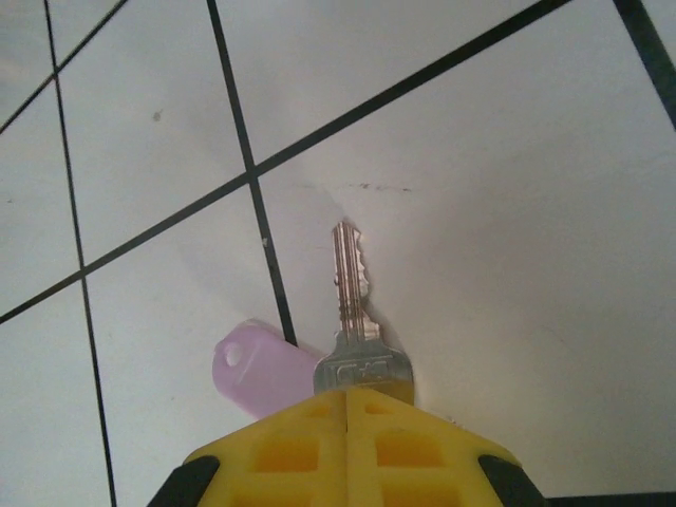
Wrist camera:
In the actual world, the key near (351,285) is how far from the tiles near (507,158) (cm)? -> 4.7
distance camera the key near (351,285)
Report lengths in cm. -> 10.7
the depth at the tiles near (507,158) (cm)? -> 9.0
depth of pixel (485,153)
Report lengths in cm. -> 9.2
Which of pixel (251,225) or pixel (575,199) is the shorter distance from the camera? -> pixel (575,199)
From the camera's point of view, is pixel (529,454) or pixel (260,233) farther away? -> pixel (260,233)
